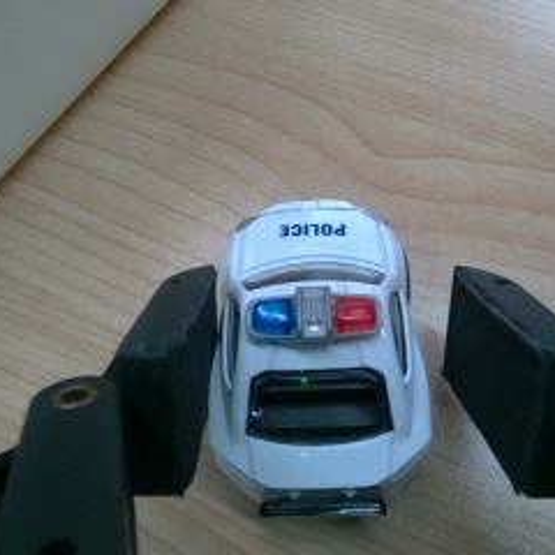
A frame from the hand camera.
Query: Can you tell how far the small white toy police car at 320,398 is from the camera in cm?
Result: 8.4 centimeters.
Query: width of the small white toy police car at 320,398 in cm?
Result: 3.6 centimeters.
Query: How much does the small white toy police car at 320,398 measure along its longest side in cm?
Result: 5.5 centimeters.
